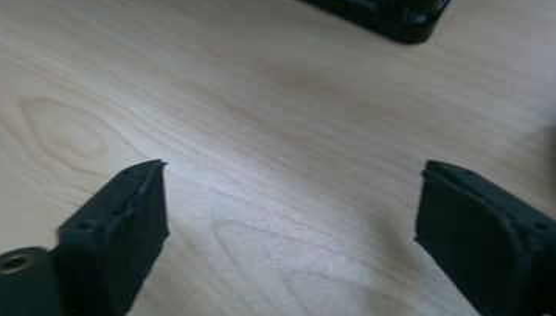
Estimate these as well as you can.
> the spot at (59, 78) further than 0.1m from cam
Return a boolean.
True
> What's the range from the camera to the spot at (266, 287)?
0.105m.
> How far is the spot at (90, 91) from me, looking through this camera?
0.138m.
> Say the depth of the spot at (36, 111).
0.133m.
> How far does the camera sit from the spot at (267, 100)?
0.138m.
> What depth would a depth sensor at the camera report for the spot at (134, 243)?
0.071m.
